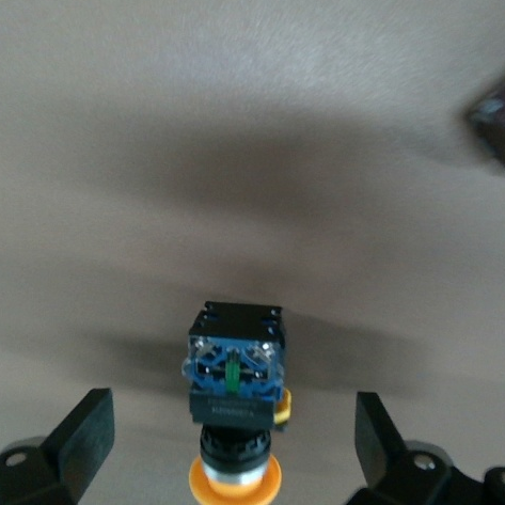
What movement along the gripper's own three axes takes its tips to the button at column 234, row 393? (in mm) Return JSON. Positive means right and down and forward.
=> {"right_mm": -1, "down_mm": -9, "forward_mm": -12}
